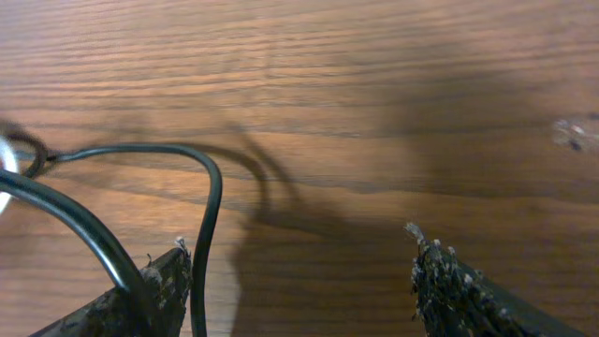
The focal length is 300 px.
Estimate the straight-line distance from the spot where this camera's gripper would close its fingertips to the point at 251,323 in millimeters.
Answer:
38

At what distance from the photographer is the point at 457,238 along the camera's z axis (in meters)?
0.117

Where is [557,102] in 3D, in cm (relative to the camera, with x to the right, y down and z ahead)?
(11.4, -2.8, 13.1)

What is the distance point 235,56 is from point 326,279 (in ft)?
0.418

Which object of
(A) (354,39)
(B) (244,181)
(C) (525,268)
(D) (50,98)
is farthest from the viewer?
(D) (50,98)

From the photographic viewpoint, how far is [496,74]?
0.462 ft

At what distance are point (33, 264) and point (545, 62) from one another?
258 millimetres

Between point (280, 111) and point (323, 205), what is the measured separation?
53 millimetres

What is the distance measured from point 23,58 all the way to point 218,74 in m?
0.146

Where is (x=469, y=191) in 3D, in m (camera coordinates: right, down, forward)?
(0.070, 0.010, 0.123)

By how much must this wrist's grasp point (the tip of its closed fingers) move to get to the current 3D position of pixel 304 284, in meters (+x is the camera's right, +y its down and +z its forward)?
(0.003, 0.011, 0.025)

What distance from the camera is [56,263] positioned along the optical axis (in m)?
0.141

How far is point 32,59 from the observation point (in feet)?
0.659

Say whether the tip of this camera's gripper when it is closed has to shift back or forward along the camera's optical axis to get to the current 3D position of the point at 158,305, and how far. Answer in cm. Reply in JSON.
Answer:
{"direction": "back", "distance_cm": 2.5}

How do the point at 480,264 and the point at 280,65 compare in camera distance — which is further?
the point at 280,65

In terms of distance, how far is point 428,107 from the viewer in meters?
0.140

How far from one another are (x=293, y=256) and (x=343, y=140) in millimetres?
56

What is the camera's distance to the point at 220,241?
0.432ft

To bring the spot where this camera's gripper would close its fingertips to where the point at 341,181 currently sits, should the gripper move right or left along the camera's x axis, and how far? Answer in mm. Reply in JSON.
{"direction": "right", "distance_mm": 20}

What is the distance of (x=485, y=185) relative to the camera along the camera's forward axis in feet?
0.402

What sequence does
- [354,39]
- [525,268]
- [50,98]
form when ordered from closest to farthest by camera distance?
[525,268] < [354,39] < [50,98]

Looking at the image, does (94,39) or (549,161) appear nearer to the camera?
(549,161)

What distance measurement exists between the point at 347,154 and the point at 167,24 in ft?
0.480

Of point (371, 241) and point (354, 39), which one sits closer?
point (371, 241)

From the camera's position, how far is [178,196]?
5.66 inches

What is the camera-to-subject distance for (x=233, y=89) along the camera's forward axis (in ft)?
0.534

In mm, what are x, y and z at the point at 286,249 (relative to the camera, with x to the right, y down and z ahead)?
(-4, 34, 126)
